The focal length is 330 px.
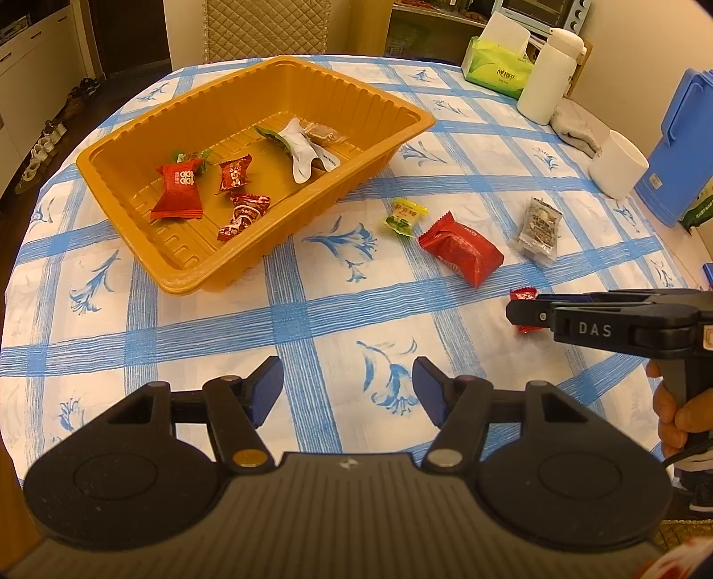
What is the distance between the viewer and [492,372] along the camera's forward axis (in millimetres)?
222

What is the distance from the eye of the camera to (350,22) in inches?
39.83

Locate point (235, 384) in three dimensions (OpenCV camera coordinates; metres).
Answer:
(-0.035, 0.031, 0.094)

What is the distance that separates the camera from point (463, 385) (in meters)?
0.094

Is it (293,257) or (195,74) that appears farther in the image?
(195,74)

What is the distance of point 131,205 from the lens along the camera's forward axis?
0.263m

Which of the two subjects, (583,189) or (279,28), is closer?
(583,189)

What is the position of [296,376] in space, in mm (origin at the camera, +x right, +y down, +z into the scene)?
(-34, 61, 207)

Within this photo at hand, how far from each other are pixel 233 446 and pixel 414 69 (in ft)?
2.048

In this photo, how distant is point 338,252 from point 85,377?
0.223 meters

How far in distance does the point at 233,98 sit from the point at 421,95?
0.286 m

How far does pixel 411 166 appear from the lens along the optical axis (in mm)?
335

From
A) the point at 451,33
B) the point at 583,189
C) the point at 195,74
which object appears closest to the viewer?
the point at 583,189

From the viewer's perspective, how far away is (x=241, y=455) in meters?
0.060

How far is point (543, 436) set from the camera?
0.196 feet

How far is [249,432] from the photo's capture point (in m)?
0.069

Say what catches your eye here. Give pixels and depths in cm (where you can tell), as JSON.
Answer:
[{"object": "yellow-green candy", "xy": [403, 217], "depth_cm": 27.5}, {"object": "blue box", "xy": [679, 147]}, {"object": "large red packet", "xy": [461, 247], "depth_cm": 24.6}, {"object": "green tissue pack", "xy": [497, 67], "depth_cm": 46.8}, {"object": "orange plastic tray", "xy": [133, 147], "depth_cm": 24.9}, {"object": "grey cloth", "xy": [575, 127], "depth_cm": 43.6}]

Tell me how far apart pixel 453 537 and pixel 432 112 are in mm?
480
